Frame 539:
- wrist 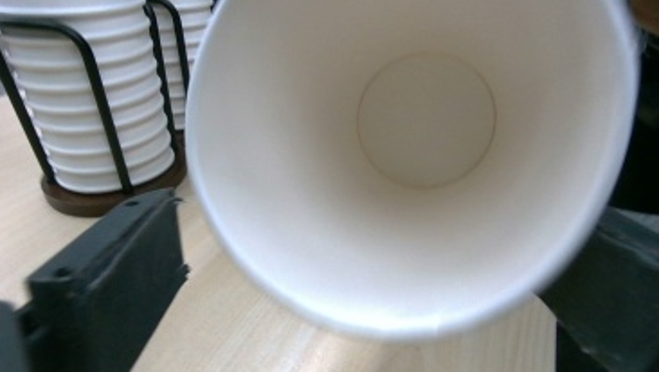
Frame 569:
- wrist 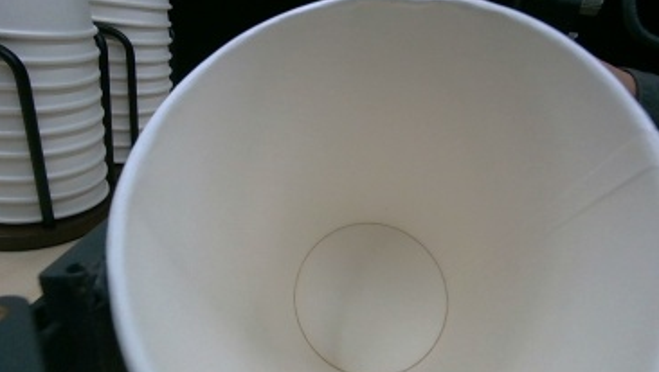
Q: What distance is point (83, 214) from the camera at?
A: 26.8cm
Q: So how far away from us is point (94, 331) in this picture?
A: 6.4cm
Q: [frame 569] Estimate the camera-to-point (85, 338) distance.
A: 6.4cm
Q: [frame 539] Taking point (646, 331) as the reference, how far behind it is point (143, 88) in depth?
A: 19.6cm
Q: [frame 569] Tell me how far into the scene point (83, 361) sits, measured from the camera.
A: 6.6cm
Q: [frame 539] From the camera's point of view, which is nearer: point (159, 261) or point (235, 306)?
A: point (159, 261)
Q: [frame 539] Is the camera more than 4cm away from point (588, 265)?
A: yes
